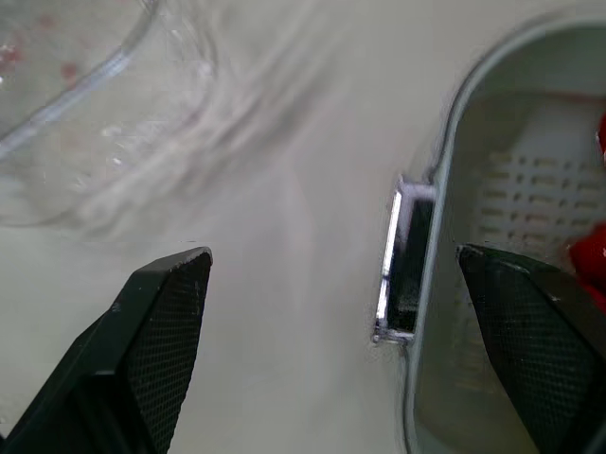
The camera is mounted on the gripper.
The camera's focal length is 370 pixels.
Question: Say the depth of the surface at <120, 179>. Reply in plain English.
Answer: Estimated at 7.3 inches.

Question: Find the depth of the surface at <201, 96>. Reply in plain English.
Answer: I'd estimate 7.1 inches.

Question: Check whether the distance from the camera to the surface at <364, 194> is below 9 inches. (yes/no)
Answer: yes

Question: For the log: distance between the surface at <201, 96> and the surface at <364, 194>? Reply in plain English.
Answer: Just about 3.6 inches.

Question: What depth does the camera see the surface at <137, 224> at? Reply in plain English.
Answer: Maybe 7.3 inches.

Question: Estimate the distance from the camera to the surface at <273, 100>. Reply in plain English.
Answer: The surface at <273, 100> sits about 7.0 inches away.

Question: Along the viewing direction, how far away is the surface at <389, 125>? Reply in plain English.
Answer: It's 6.7 inches away.

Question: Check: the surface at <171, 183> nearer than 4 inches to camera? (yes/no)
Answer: no

